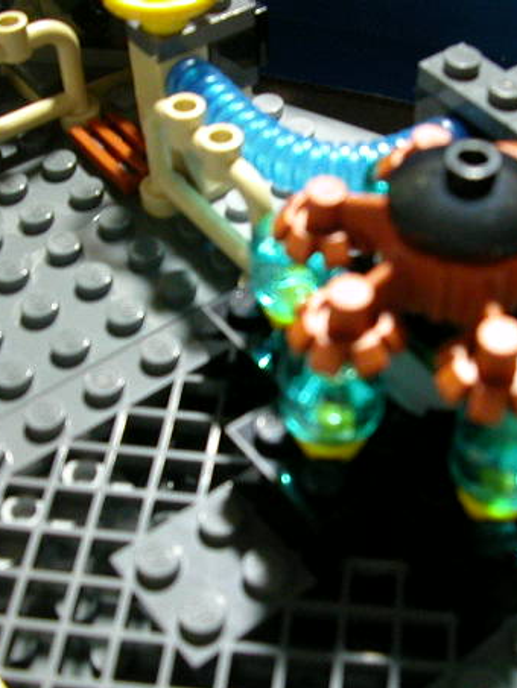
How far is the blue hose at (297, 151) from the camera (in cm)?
13.2
